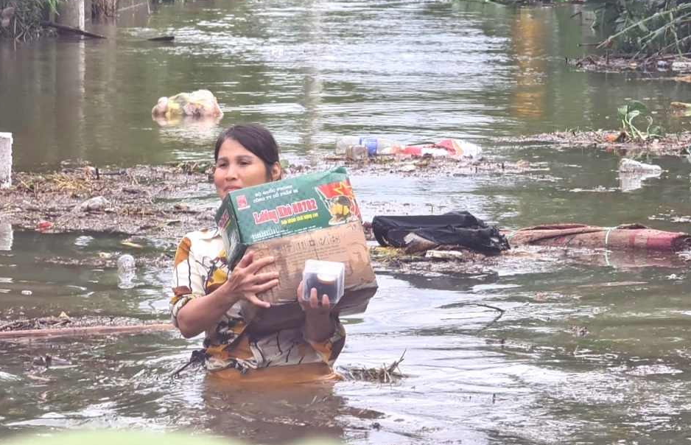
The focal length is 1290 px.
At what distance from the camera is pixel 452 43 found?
18.3 metres

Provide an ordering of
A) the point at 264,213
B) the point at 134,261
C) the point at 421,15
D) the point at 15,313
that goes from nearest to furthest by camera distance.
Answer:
the point at 264,213 < the point at 15,313 < the point at 134,261 < the point at 421,15

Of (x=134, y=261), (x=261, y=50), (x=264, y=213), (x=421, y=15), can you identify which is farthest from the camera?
(x=421, y=15)

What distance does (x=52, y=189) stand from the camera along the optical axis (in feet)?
29.1

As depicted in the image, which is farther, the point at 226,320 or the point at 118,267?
the point at 118,267

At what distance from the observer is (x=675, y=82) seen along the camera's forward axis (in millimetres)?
14730

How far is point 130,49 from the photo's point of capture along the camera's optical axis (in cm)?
1732

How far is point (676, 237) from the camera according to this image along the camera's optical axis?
6996mm

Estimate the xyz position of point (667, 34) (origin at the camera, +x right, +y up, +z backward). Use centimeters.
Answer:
(408, 239, -1627)

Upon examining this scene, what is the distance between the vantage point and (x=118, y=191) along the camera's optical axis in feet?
29.0

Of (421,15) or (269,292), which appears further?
(421,15)

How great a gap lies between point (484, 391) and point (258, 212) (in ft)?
3.91

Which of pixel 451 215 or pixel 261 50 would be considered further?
pixel 261 50

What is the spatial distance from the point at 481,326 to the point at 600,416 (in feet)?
4.55

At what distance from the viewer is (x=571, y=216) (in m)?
8.05

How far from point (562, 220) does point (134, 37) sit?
469 inches

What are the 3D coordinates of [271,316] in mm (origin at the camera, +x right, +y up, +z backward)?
(-236, -300, -4135)

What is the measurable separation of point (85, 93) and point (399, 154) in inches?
184

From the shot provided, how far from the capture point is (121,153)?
10.4 meters

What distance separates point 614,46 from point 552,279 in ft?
35.1

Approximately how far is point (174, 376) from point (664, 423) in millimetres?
1782

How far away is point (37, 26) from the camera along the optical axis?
60.7 ft

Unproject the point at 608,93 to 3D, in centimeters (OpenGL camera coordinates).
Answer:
(283, 140, -1387)
